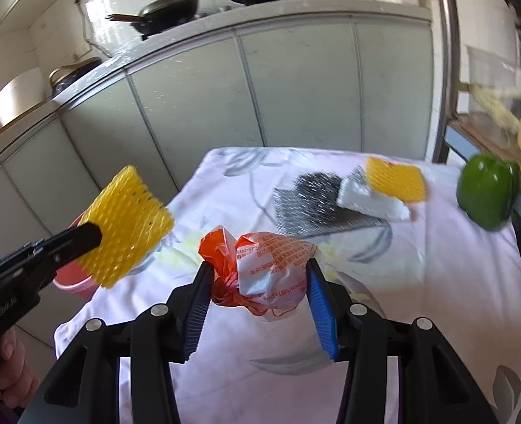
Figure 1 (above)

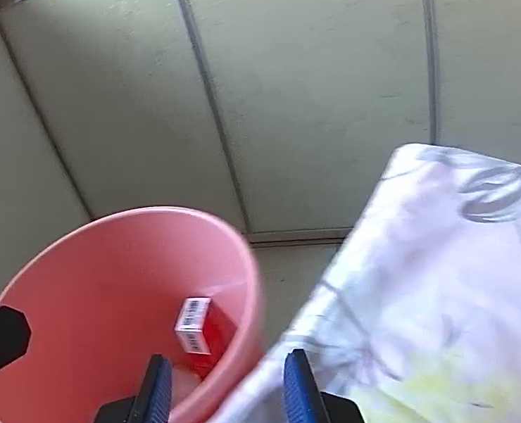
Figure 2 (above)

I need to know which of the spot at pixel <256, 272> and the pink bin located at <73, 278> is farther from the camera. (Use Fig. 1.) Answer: The pink bin located at <73, 278>, by depth.
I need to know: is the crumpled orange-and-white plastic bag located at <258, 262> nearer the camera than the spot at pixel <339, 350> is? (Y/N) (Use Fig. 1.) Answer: N
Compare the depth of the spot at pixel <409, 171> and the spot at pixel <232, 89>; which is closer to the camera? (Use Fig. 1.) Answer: The spot at pixel <409, 171> sits closer.
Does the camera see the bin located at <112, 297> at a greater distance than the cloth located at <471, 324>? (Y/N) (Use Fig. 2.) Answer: Y
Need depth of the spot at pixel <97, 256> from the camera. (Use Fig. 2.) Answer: Roughly 37.8 cm from the viewpoint.
